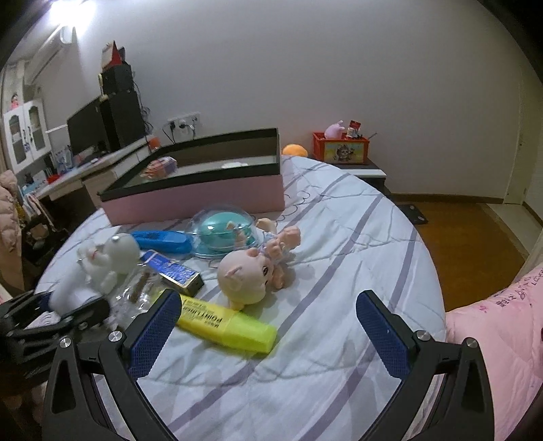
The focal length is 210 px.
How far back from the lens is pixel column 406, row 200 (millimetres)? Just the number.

1458

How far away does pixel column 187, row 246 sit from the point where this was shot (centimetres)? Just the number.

19.9

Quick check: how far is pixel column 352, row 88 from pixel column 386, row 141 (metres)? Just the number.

0.460

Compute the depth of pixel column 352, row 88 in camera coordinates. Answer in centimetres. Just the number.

101.9

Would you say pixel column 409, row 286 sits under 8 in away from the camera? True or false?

True.

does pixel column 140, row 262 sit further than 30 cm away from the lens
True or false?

False.

